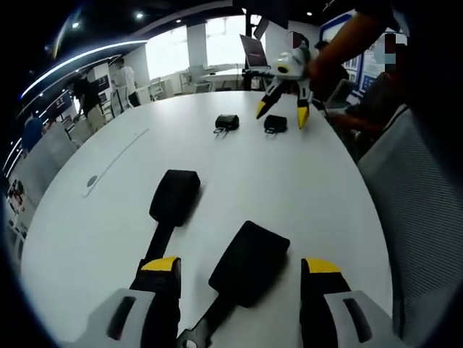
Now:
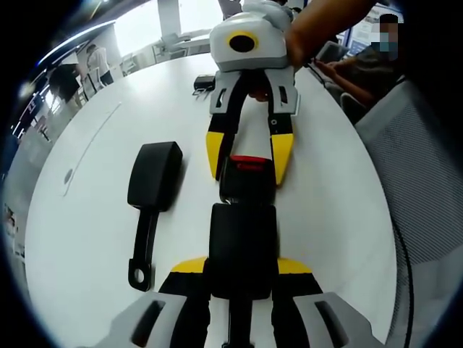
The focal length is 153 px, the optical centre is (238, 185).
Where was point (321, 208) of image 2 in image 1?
[316, 237]
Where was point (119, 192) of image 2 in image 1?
[140, 205]
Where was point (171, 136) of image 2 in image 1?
[192, 167]
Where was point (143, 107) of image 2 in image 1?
[169, 136]
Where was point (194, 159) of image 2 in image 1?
[209, 191]
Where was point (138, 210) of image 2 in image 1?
[156, 222]
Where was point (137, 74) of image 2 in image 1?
[165, 102]
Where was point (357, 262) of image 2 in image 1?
hidden
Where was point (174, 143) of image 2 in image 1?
[195, 172]
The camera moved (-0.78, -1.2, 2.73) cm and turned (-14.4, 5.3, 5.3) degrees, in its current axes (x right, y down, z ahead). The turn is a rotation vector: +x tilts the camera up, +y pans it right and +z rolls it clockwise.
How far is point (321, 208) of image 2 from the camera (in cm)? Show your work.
Match in image 1: (316, 237)
Lens distortion: too large to triangulate
Depth by eye ≈ 13.9 cm
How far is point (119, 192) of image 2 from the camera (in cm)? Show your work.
Match in image 1: (140, 205)
Lens distortion: too large to triangulate
Depth by eye ≈ 15.1 cm
